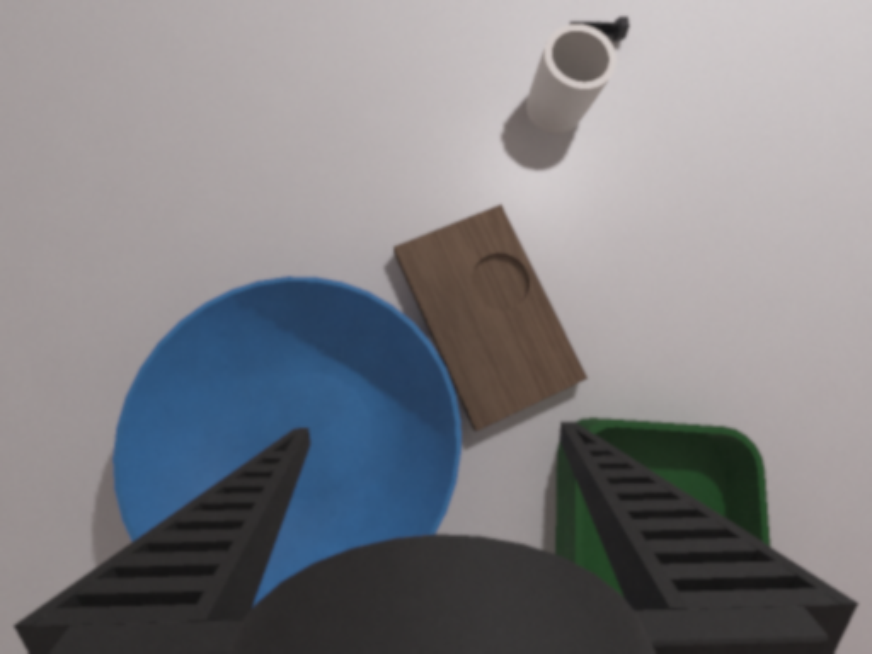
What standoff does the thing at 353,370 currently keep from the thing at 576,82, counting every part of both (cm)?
18.9

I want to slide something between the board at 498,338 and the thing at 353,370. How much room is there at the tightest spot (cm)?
2.1

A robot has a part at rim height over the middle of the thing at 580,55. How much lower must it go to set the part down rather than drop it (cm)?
4.9

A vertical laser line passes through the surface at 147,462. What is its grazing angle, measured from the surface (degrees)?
34

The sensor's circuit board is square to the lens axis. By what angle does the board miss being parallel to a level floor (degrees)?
11

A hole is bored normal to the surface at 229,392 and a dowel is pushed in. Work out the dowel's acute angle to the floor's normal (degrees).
32

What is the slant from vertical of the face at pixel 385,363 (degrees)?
51

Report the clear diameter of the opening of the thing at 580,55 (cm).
4.0

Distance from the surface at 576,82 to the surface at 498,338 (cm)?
17.8

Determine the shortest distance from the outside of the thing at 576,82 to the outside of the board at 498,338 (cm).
7.9

